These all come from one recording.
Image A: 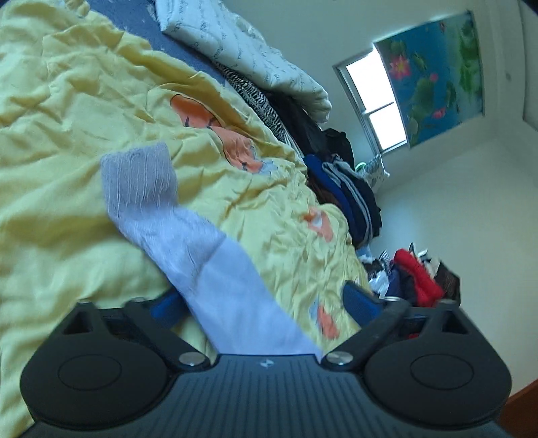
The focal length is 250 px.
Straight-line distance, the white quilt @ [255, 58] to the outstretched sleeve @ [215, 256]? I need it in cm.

64.7 cm

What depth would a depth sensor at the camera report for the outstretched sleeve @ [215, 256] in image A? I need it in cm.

17.7 cm

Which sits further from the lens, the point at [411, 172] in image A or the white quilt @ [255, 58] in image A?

the point at [411, 172] in image A

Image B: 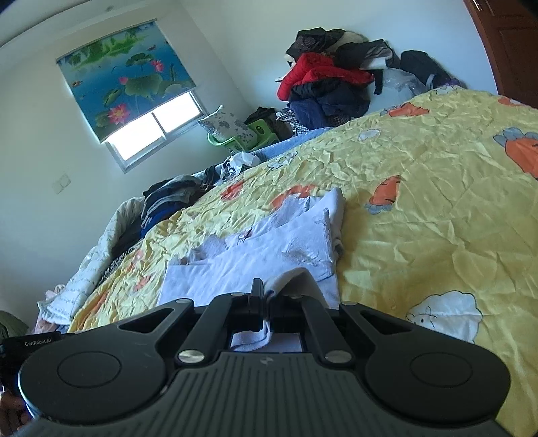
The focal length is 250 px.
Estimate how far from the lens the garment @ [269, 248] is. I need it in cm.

38.4 cm

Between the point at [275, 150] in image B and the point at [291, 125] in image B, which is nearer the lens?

the point at [275, 150] in image B

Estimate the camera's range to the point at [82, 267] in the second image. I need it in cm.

121.5 cm

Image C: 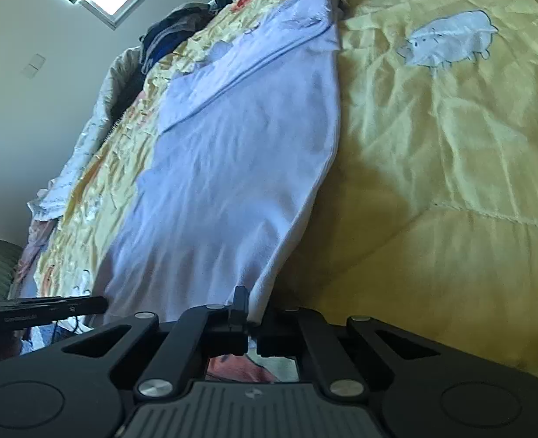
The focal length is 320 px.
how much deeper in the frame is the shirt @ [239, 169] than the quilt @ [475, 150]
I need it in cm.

12.3 cm

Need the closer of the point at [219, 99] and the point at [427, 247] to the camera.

the point at [427, 247]

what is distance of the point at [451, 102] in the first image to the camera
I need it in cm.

175.8 cm

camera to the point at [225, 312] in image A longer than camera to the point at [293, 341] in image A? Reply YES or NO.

NO

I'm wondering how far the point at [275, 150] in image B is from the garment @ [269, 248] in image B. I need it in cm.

67.5 cm

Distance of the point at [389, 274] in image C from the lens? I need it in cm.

12.9 cm

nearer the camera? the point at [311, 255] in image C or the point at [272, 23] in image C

the point at [311, 255] in image C

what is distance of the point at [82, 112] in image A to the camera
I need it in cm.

12.3 cm

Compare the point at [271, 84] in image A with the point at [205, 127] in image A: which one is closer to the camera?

the point at [205, 127] in image A

